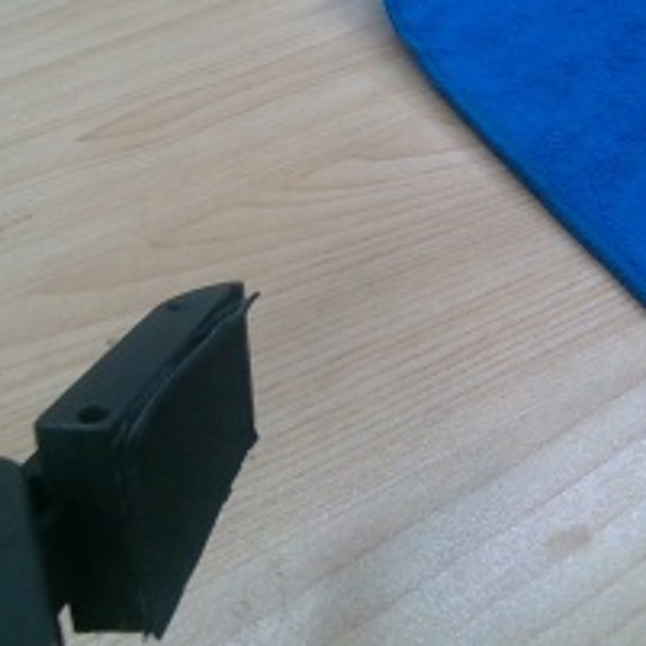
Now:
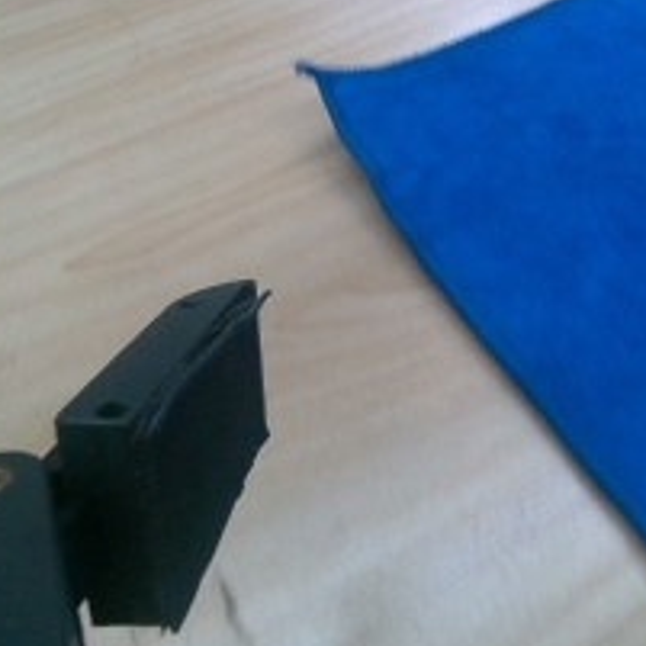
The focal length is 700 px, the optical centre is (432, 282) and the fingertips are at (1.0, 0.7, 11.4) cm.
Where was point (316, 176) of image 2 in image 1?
[329, 60]
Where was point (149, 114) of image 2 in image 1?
[165, 9]
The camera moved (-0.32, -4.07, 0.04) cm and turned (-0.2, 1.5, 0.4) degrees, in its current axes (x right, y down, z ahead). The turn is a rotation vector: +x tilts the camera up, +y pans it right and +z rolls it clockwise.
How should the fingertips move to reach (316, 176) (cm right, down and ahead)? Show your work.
Match in image 1: (329, 60)
Lens distortion: small
Without the rotation = (329, 60) rotated by (0.2, -1.5, -0.4) degrees = (309, 57)
Disparity in y = 57 - 176 = -119 px
Pixels from centre = 57 - 282 = -225 px
Depth = (focal length * move down - pixels from centre * move ahead) / disparity = (700 * (-4.07) - (-225) * 0.04) / (-119) = (-2849 - (-9)) / (-119) = -2840 / (-119) = 23.9 cm
Right of the camera = (x - centre x) * depth / focal length = (316 - 432) * 23.9 / 700 = -4.0 cm
Down from the camera = (y - centre y) * depth / focal length = (176 - 282) * 23.9 / 700 = -3.6 cm
From the fingertips = (right, down, depth) - fingertips = (-4.0, -3.6, 23.9) - (1.0, 0.7, 11.4) = (-5.0, -4.3, 12.5) cm
Would the fingertips close on that exact spot? no
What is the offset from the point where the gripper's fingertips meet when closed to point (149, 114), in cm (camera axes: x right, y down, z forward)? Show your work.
Match in image 1: (165, 9)
Lens distortion: small
Without the rotation = (165, 9) rotated by (0.2, -1.5, -0.4) degrees = (141, 5)
Disparity in y = 5 - 114 = -109 px
Pixels from centre = 5 - 282 = -277 px
Depth = (focal length * move down - pixels from centre * move ahead) / disparity = (700 * (-4.07) - (-277) * 0.04) / (-109) = (-2849 - (-11.08)) / (-109) = -2837.92 / (-109) = 26.0 cm
Right of the camera = (x - centre x) * depth / focal length = (149 - 432) * 26.0 / 700 = -10.5 cm
Down from the camera = (y - centre y) * depth / focal length = (114 - 282) * 26.0 / 700 = -6.2 cm
From the fingertips = (right, down, depth) - fingertips = (-10.5, -6.2, 26.0) - (1.0, 0.7, 11.4) = (-11.5, -6.9, 14.6) cm
Would the fingertips close on that exact spot? no
